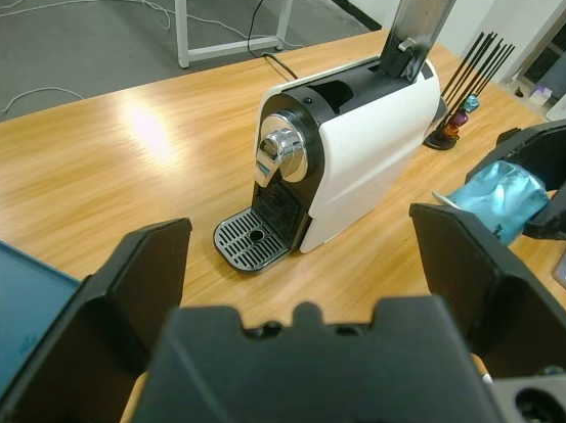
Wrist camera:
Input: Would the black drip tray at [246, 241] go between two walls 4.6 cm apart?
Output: Nope
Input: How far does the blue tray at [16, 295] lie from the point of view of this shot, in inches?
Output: ~12.6 in
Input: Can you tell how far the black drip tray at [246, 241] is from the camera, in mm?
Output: ~393 mm
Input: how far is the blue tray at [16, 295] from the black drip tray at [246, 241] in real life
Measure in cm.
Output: ~25.1 cm
